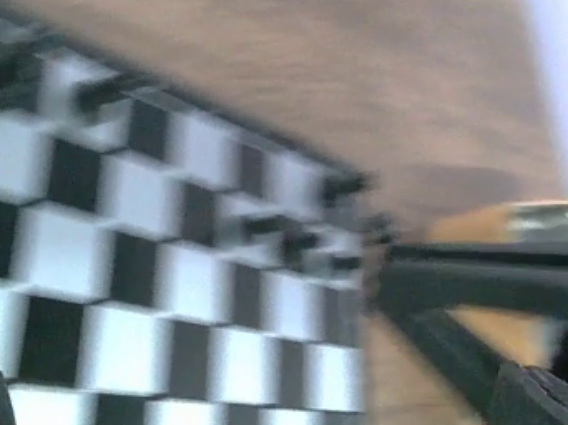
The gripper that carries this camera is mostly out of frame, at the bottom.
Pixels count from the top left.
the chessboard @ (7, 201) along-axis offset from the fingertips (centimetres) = 13.5
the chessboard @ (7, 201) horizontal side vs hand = left
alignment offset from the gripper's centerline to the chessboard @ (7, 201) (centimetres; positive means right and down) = -8.7, 3.7
